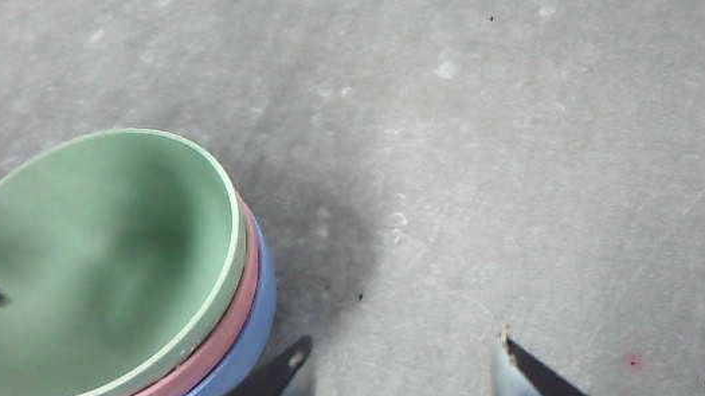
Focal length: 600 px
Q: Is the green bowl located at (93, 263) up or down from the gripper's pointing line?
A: down
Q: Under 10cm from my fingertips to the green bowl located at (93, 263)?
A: no
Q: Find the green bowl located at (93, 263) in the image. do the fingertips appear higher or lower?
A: lower
